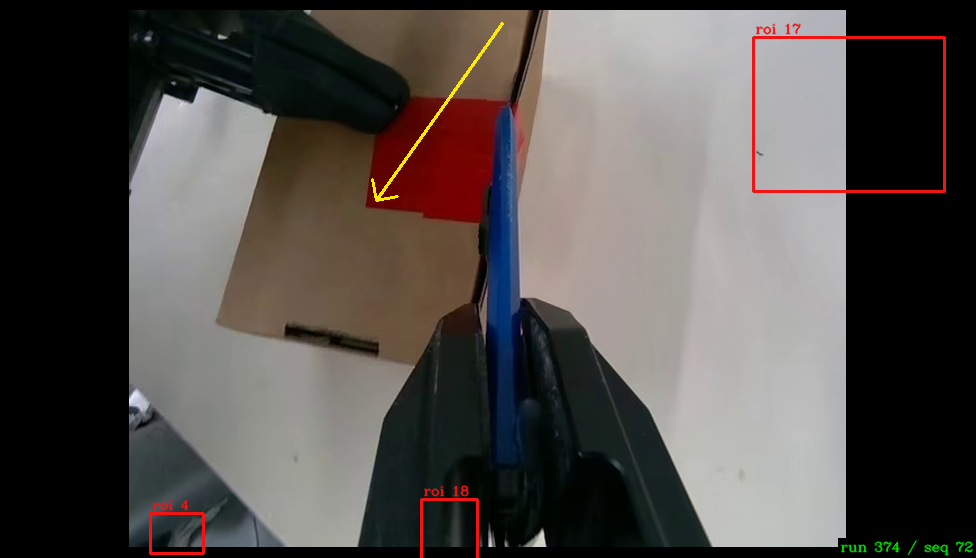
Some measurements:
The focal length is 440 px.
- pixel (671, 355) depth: 0.19 metres
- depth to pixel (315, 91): 0.14 metres
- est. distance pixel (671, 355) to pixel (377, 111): 0.15 metres
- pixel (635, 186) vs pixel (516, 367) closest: Pixel (516, 367)
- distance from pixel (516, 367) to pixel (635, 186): 0.15 metres
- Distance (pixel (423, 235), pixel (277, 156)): 0.06 metres
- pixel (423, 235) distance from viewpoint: 0.15 metres
